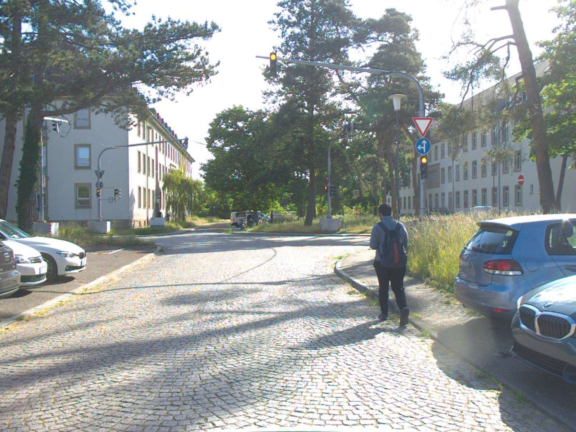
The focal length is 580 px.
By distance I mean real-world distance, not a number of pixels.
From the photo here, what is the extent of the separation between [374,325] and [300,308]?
68.8 inches

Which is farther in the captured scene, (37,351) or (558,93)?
(558,93)

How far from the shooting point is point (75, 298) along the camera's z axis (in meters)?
12.1

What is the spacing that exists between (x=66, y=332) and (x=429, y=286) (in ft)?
22.1

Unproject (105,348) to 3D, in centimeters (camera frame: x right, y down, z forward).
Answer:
(-216, 149, 688)

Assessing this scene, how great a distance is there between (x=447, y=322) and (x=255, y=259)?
1213 cm

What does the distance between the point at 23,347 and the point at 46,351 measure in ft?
1.32

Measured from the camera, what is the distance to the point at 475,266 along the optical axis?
7.78 meters

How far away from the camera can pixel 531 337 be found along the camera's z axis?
5.31 m

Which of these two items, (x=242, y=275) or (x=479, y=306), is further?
(x=242, y=275)

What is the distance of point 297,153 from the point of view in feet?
158

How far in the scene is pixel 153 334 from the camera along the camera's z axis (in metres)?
7.65

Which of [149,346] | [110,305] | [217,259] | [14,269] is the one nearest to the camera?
[149,346]

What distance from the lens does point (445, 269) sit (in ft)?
37.5

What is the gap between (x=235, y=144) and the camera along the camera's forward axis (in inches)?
2461

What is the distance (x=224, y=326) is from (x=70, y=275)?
23.1 feet

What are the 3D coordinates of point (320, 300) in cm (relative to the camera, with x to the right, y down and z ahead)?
(60, 146, 1062)

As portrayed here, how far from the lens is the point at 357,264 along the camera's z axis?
1731cm

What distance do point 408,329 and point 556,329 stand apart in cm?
333

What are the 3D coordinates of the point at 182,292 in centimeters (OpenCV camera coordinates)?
(-213, 147, 1176)

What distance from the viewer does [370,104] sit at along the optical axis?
45091 millimetres

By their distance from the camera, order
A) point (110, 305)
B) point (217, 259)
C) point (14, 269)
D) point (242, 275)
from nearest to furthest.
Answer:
point (14, 269) < point (110, 305) < point (242, 275) < point (217, 259)

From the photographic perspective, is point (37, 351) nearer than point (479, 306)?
Yes
